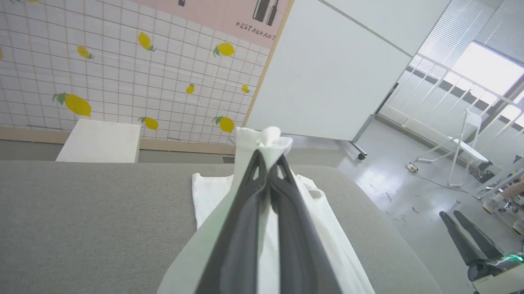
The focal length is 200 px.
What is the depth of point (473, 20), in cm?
236.2
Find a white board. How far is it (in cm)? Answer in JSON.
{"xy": [335, 68], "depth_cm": 124.6}
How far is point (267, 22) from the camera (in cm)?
78.4
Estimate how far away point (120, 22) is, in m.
0.626
